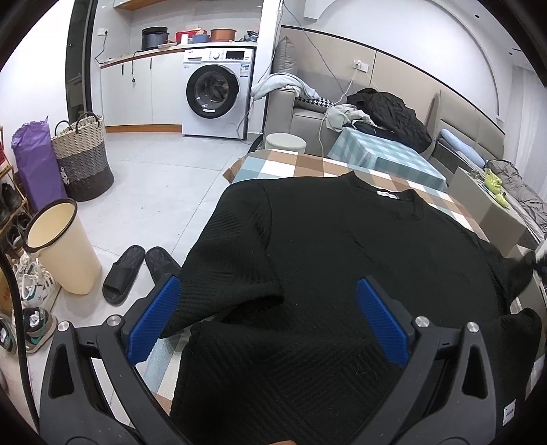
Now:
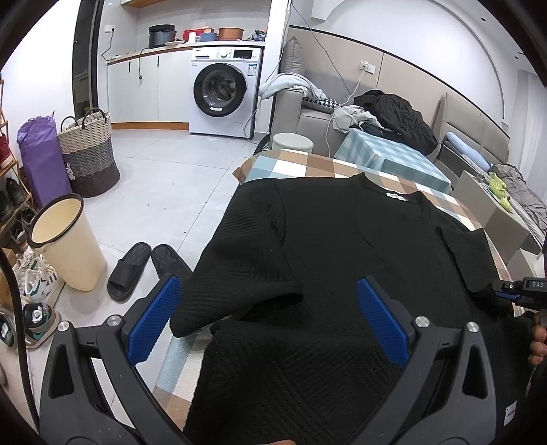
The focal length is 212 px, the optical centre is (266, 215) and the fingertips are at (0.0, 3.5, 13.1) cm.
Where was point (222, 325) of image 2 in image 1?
[199, 326]
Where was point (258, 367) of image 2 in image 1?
[238, 368]
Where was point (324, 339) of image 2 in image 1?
[307, 340]
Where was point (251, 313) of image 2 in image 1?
[232, 314]
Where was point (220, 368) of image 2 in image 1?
[198, 369]
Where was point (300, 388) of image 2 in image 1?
[282, 390]
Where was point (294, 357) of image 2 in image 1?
[275, 359]
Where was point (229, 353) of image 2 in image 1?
[206, 354]
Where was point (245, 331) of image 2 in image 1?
[223, 332]
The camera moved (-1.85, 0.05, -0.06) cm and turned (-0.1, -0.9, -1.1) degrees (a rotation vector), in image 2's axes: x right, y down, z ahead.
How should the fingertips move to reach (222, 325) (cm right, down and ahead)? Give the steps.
In image 1: (199, 326)
Lens distortion: too large to triangulate
Depth ≈ 18.0 cm
Right of the camera ≈ -4.3 cm
Down from the camera ≈ 10.5 cm
From the fingertips = (right, down, depth) - fingertips = (-4.3, 10.5, 18.0) - (0.0, 3.5, 13.1) = (-4.3, 7.0, 4.9) cm
Would closing now pinch that exact spot? no
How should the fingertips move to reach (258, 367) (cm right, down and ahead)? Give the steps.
In image 1: (238, 368)
Lens distortion: too large to triangulate
Depth ≈ 15.9 cm
Right of the camera ≈ -0.8 cm
Down from the camera ≈ 14.0 cm
From the fingertips = (right, down, depth) - fingertips = (-0.8, 14.0, 15.9) - (0.0, 3.5, 13.1) = (-0.8, 10.5, 2.8) cm
Would closing now pinch that exact spot? no
